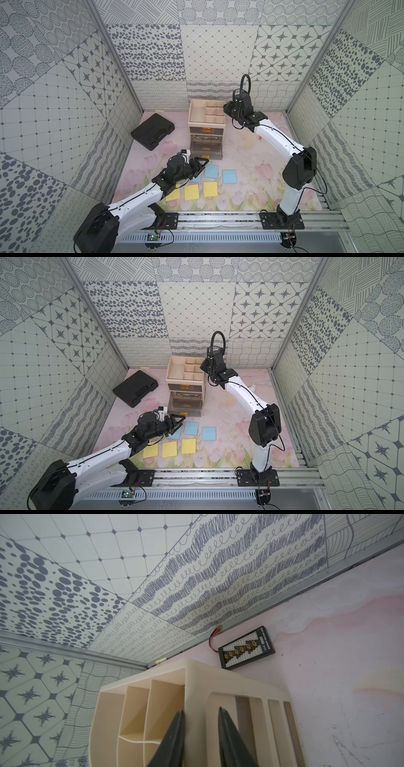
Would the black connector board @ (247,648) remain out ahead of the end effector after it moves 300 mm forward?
No
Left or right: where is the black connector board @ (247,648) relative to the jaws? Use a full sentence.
Measured against the claw, the black connector board @ (247,648) lies right.
